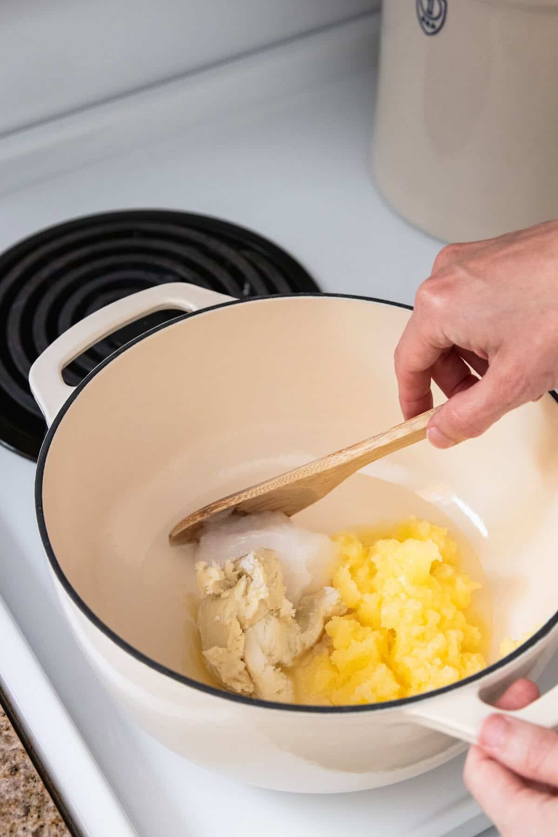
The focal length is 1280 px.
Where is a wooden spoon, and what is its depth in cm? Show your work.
Location: (304, 481)
Edges: (169, 538), (435, 410)
Size in the image = sqrt((435 - 169)**2 + (538 - 410)**2) = 295 px
Actual size ~ 15.8 cm
Distance = focal length * actual size / size in the image = 1280 * 15.8 / 295 = 68.6 cm
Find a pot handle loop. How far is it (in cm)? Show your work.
Location: (101, 329)
Edges: (29, 384), (195, 285)
Size in the image = sqrt((195 - 29)**2 + (384 - 285)**2) = 193 px
Actual size ~ 10.3 cm
Distance = focal length * actual size / size in the image = 1280 * 10.3 / 193 = 68.3 cm
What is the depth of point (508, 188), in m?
0.78
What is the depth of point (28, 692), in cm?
63.2
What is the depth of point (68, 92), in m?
0.89
